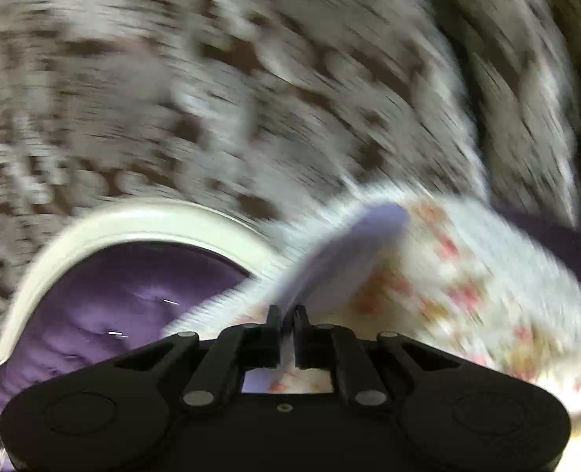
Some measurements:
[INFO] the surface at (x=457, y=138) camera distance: 0.251 metres.
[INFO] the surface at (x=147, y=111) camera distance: 0.242 metres.
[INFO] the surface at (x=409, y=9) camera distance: 0.186 metres.
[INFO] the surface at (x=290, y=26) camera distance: 0.214 metres.
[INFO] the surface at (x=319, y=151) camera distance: 0.297 metres.
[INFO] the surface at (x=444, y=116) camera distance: 0.244 metres.
